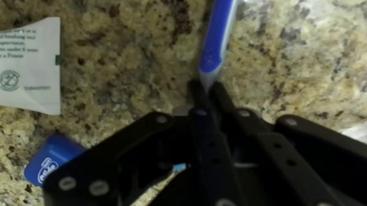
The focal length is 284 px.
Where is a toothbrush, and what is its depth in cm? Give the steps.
Location: (228, 5)
Endpoints: (214, 2), (236, 9)
Size in pixels = √((236 − 214)² + (9 − 2)²) = 23 px
Physical size ≈ 1.2 cm
Distance = focal length × physical size / size in pixels = 284 × 1.2 / 23 = 14.8 cm
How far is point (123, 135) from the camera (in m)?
0.11
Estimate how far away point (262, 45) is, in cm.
15.8
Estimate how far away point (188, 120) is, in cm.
12.8
